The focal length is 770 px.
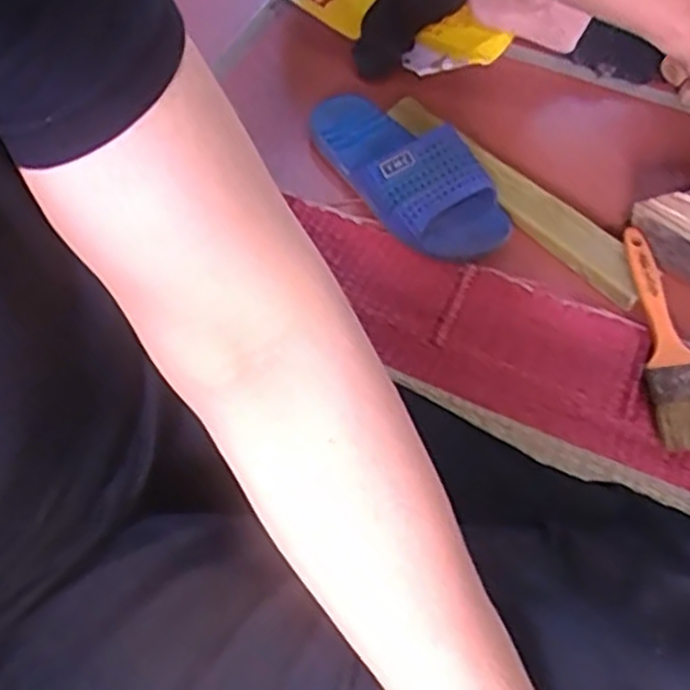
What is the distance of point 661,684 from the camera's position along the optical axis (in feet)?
1.068

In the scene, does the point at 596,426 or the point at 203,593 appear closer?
the point at 203,593

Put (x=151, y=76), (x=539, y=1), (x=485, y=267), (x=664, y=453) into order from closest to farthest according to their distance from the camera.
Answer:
(x=151, y=76) < (x=664, y=453) < (x=485, y=267) < (x=539, y=1)

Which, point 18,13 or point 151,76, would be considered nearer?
point 18,13

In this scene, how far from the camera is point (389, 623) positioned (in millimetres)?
292

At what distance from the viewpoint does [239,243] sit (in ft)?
0.883

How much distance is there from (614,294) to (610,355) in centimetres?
5.3

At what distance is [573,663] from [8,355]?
25.4 centimetres

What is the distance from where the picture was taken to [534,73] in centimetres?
76.4

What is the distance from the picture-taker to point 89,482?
1.242 ft

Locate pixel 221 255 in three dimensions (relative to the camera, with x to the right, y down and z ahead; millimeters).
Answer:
(-43, -31, 266)

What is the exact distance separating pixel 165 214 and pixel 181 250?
14 mm

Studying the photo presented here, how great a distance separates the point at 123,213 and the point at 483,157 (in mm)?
482

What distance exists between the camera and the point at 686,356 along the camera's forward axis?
0.577 m

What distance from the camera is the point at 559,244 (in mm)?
638

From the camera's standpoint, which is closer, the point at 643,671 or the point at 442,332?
the point at 643,671

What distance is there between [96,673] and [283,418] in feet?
0.491

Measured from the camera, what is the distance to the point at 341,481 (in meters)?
0.291

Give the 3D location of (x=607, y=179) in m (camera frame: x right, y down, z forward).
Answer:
(0.240, -0.152, 0.703)

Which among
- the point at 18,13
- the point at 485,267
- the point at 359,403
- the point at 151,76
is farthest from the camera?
the point at 485,267

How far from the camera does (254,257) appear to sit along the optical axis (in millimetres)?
274

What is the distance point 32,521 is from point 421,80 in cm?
56.2

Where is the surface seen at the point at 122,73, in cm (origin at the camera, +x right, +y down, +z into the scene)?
(-6.7, -8.2, 23.1)
